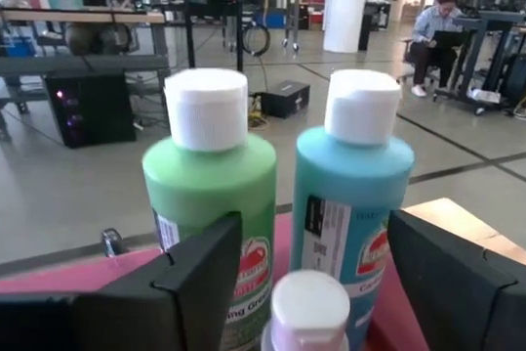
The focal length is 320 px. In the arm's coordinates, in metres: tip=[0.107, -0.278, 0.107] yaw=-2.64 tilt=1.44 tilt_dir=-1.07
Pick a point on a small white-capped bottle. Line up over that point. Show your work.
Small white-capped bottle: pixel (309, 307)
Spot straight below the gripper: (320, 269)
Offset right in the image ≈ -0.005 m
Offset up in the image ≈ -0.015 m
Image right, in the arm's axes = (cos(yaw), sin(yaw)) = (cos(-2.64), sin(-2.64)) = (-0.877, -0.481)
Image up, in the arm's axes = (-sin(yaw), cos(yaw)) = (0.481, -0.877)
Move = offset right × image right + offset up × image up = -0.005 × (-0.877, -0.481) + (-0.015) × (0.481, -0.877) = (-0.003, 0.016) m
Target = tip + move = (0.107, -0.278) + (-0.003, 0.016) = (0.104, -0.262) m
Length of the move = √((-0.003)² + 0.016²) = 0.016 m
Lined up already (within 0.02 m)? 0.016 < 0.02, so yes
